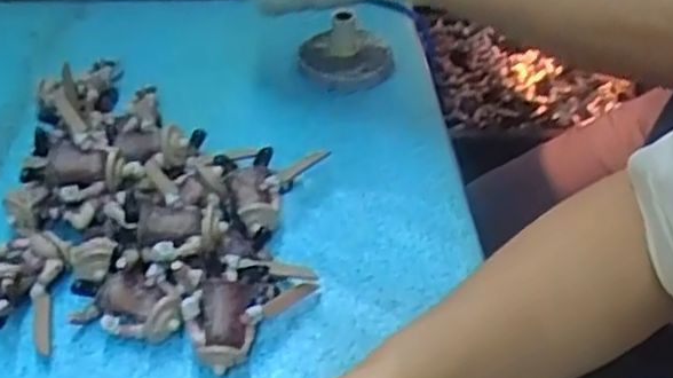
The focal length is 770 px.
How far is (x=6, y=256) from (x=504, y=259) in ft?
0.948

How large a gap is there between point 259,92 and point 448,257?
0.992 ft

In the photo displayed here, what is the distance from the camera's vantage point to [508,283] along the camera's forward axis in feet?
1.225

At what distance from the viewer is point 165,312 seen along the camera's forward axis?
16.72 inches

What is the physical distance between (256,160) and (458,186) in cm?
14.2

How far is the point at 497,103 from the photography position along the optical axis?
0.988 metres

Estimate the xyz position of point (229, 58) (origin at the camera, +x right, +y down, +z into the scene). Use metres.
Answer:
(-0.099, -0.121, 0.721)

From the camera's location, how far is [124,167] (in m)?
0.491

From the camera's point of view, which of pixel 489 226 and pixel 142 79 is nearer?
pixel 142 79

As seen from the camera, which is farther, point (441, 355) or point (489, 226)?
point (489, 226)

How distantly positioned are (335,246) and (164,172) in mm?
120

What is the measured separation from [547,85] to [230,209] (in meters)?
0.621

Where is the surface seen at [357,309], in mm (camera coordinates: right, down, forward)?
(12, 70, 452)

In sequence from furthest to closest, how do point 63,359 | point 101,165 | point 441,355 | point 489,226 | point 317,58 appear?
point 489,226, point 317,58, point 101,165, point 63,359, point 441,355

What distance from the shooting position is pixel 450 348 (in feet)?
1.106

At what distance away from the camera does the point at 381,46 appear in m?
0.647

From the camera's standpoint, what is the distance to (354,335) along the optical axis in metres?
0.440

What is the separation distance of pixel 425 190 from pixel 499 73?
53.0cm

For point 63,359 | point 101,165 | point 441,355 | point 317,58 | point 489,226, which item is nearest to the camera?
point 441,355

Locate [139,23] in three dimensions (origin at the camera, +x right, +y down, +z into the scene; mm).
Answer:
(-185, -155, 728)

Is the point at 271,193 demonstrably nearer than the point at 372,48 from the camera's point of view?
Yes

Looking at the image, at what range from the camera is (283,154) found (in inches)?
21.32

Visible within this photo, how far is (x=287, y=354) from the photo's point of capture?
1.417 feet
